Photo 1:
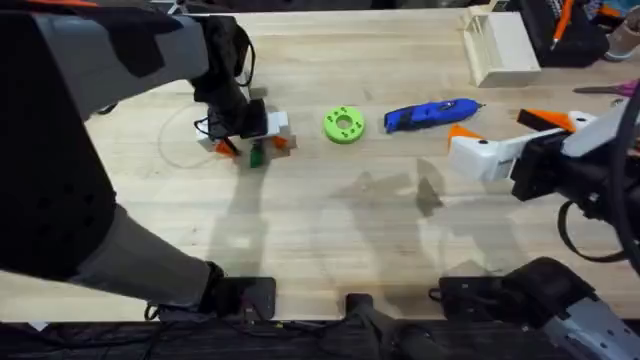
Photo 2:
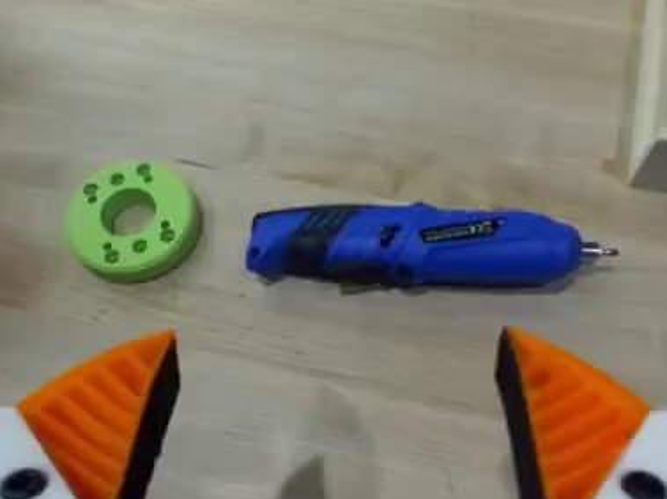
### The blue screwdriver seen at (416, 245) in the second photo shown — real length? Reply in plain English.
8.9 inches end to end.

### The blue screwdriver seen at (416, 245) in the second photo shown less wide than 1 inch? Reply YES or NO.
NO

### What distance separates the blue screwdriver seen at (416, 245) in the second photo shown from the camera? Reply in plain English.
The blue screwdriver seen at (416, 245) in the second photo shown sits about 15.2 inches away.

